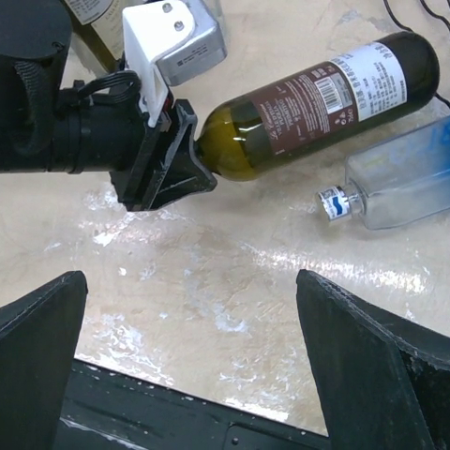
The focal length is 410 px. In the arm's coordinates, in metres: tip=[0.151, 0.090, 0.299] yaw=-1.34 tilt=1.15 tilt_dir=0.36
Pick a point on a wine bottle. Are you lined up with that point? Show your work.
Wine bottle: pixel (365, 88)
Going straight down, the gripper lands at: (269, 343)
Offset right in the picture: about 0.104 m
Offset up in the picture: about 0.194 m
Picture right, in the arm's axes = (cos(yaw), sin(yaw)) = (cos(-1.34), sin(-1.34)) = (0.229, -0.973)
Picture up, in the arm's axes = (-sin(yaw), cos(yaw)) = (0.973, 0.229)
Move = offset right * picture right + offset up * picture up = 0.104 * (0.229, -0.973) + 0.194 * (0.973, 0.229) = (0.213, -0.057) m
New position = tip + move = (0.151, 0.090) + (0.213, -0.057) = (0.364, 0.033) m
Distance to move = sqrt(0.213^2 + (-0.057)^2) = 0.220 m
Lined up (within 0.02 m)? 0.220 >= 0.02, so no
